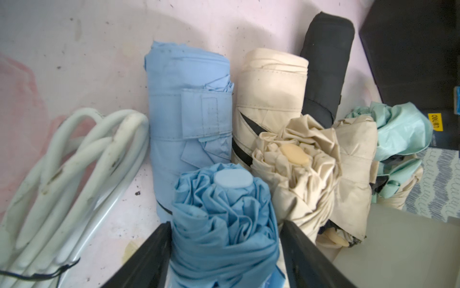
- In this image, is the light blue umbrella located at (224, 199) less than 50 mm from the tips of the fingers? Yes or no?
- Yes.
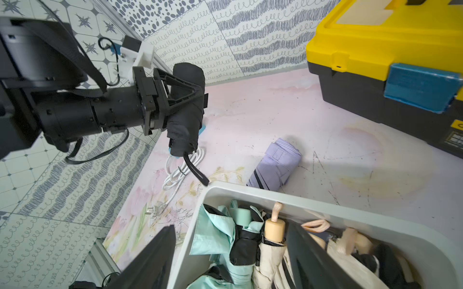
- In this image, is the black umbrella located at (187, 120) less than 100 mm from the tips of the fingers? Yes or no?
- No.
